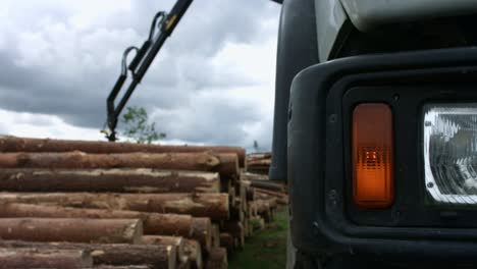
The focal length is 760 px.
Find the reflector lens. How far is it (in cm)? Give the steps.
Pixel: (372, 156)
Opposite edges: (372, 103), (373, 207)
Size in pixels = sqrt((373 - 372)**2 + (207 - 103)**2) = 104 px
Physical size ~ 14.5 cm
Depth = focal length * physical size / size in pixels = 760 * 14.5 / 104 = 106.0 cm
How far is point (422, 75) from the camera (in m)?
1.053
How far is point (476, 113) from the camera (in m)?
1.045
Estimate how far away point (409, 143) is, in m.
1.055
